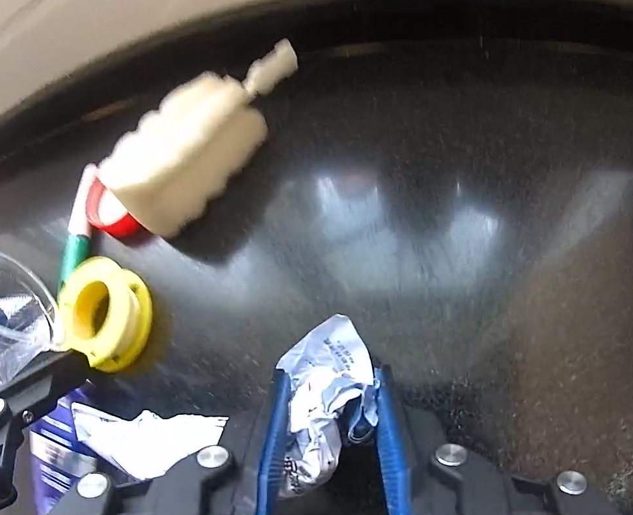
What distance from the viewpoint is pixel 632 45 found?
0.554 feet

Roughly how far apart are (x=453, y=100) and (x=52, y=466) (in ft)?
0.944

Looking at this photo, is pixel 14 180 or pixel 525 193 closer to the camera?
pixel 525 193

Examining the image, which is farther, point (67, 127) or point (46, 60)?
point (67, 127)

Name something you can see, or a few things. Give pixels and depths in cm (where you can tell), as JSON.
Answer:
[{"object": "packet", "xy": [54, 456], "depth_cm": 15.5}, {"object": "yellow tape ring", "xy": [106, 320]}, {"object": "crumpled white-and-blue paper wrapper", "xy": [324, 398], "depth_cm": 11.0}, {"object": "torn white wrapper", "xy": [142, 437], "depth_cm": 11.2}]

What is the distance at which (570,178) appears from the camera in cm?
16.0

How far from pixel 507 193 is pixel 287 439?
0.458 feet

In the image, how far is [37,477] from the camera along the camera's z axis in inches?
6.12

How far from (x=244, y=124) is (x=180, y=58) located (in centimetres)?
10.0

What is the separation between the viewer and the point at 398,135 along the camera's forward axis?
0.192 metres

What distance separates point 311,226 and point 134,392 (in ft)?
0.396

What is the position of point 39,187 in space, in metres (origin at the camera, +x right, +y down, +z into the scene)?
(-0.230, -0.062, 0.270)

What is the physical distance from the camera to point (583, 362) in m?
0.130

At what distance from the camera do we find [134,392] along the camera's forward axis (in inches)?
6.95

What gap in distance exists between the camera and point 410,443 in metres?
0.083

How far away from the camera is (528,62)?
190 mm

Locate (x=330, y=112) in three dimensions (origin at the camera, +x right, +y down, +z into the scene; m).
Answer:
(0.007, -0.079, 0.208)
